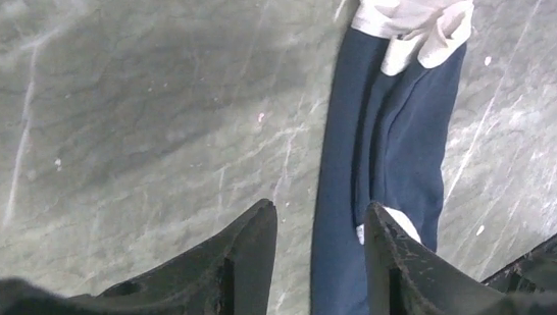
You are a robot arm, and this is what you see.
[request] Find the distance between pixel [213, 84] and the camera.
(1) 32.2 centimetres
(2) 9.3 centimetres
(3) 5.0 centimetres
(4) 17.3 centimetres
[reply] 4
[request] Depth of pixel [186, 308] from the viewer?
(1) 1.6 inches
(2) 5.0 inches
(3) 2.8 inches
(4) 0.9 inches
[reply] 3
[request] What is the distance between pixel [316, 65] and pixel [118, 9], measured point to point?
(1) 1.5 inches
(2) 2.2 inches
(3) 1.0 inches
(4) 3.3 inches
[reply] 4
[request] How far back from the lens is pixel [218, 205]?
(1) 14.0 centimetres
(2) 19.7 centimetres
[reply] 2
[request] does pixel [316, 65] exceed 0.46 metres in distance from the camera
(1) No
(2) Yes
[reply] 1
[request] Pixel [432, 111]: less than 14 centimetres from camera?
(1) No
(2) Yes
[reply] 1
